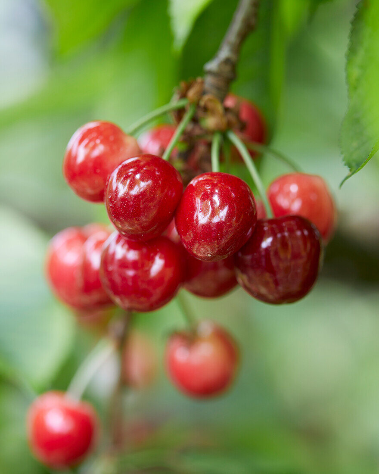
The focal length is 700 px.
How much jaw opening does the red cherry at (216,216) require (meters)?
Just about 0.023 m.
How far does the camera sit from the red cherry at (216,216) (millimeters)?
Approximately 179 mm.
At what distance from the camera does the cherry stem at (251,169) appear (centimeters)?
The camera is 20.4 cm from the cherry stem at (251,169).
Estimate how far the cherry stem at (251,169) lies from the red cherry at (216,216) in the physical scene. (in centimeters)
My estimate is 3.1 cm.
